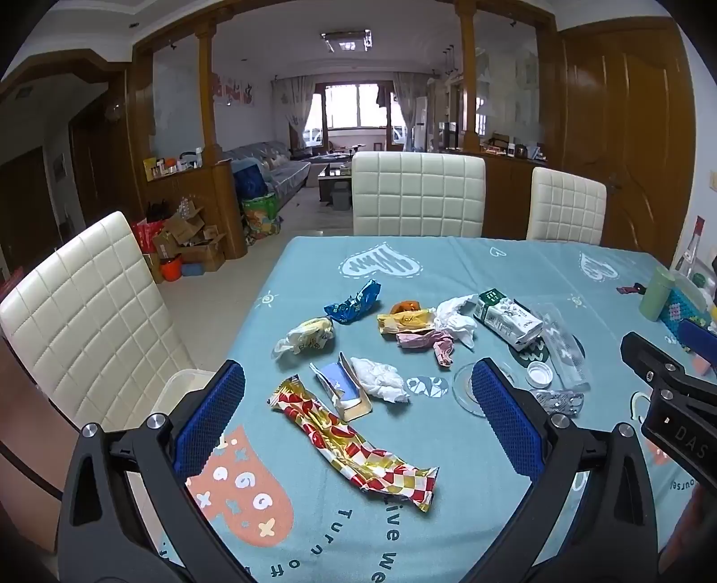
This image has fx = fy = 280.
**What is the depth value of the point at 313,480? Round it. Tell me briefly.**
Around 22 cm.

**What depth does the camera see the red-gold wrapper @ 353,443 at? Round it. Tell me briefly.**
Somewhere near 24 cm.

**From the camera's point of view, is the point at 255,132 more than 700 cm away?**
nope

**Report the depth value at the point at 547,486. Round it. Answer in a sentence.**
It's 4 cm away.

